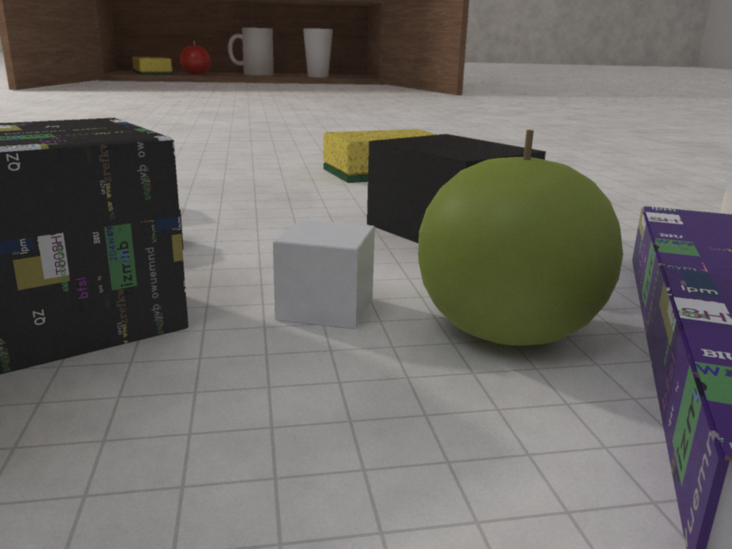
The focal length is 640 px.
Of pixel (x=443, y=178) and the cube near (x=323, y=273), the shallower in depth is the cube near (x=323, y=273).
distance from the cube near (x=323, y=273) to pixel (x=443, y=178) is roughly 4.5 in
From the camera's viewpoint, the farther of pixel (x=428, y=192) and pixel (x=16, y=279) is pixel (x=428, y=192).
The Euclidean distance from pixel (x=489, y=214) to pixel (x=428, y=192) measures 5.4 in.
